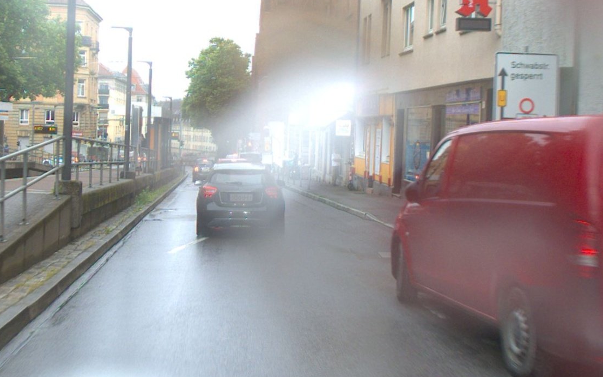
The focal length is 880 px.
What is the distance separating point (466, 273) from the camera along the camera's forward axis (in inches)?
304

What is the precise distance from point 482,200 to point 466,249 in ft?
1.92

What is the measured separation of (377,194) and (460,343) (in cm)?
2573

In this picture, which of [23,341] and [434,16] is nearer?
[23,341]

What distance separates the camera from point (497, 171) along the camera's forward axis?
7.15 metres

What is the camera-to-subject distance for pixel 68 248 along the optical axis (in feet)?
40.9

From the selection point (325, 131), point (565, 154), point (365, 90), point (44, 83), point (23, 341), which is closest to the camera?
point (565, 154)

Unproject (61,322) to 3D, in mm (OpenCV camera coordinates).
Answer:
(-2149, 1147, 7794)

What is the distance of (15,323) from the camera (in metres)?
7.22

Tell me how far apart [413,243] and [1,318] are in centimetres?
440

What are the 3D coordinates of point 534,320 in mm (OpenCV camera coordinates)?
(1643, 883, 6415)

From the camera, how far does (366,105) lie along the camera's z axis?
36614 mm

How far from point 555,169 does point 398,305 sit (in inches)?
128

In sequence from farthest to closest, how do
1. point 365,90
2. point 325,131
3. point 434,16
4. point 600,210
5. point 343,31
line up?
point 325,131 > point 343,31 > point 365,90 > point 434,16 > point 600,210

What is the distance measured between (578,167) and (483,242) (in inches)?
61.3

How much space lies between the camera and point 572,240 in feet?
18.9

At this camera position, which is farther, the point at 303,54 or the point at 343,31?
the point at 303,54

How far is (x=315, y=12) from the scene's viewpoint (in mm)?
51704

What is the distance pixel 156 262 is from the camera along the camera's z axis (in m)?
12.5

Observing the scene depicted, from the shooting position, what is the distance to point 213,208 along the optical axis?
16.6 metres

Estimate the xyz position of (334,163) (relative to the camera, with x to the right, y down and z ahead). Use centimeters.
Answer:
(167, -122, 4463)

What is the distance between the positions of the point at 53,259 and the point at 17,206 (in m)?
1.12

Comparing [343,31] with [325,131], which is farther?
[325,131]
